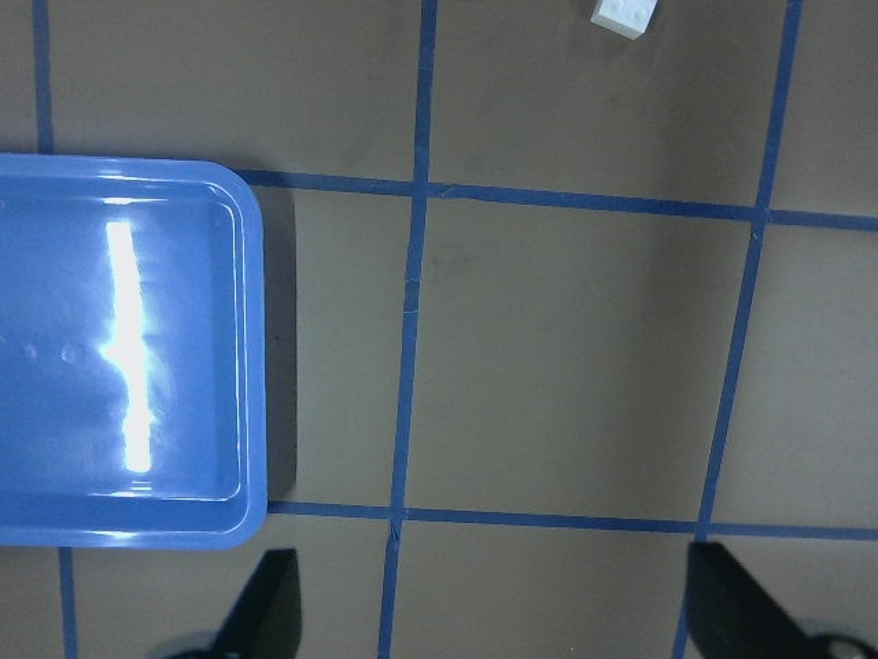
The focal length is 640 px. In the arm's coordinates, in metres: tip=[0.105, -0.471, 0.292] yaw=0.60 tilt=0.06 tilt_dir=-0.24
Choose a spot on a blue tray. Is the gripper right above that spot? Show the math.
Blue tray: at (132, 343)
Where the gripper would land: (442, 346)
Error right in the picture ≈ -0.216 m
Error up in the picture ≈ 0.010 m
Picture right, in the arm's axes = (cos(yaw), sin(yaw)) = (cos(0.60), sin(0.60)) = (0.825, 0.565)
Picture up, in the arm's axes = (-sin(yaw), cos(yaw)) = (-0.565, 0.825)
Move = error right × picture right + error up × picture up = -0.216 × (0.825, 0.565) + 0.010 × (-0.565, 0.825) = (-0.184, -0.114) m
Goal = tip + move = (0.105, -0.471) + (-0.184, -0.114) = (-0.079, -0.585) m
Distance to move = √((-0.184)² + (-0.114)²) = 0.216 m
Lined up (within 0.02 m)? 0.216 ≥ 0.02, so no
